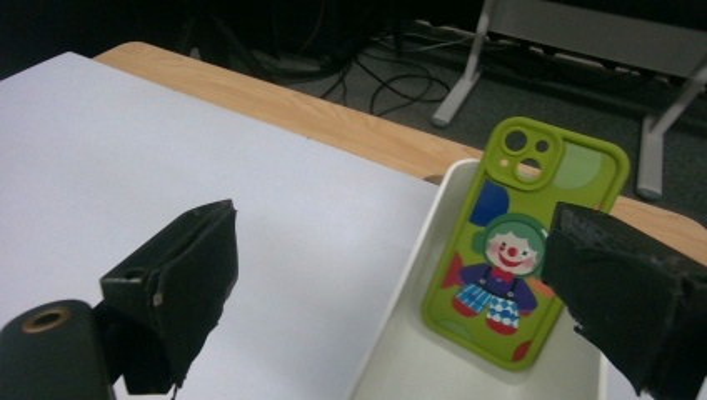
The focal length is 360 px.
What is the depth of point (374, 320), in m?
0.260
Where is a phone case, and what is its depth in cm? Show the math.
Location: (492, 309)
Opposite edges: (465, 347), (571, 131)
Apparent span = √((571 − 465)² + (347 − 131)²) = 241 px
True span ≈ 15.0 cm
Depth = focal length × true span / apparent span = 360 × 15.0 / 241 = 22.4 cm
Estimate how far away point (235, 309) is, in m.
0.264
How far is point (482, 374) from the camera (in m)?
0.236
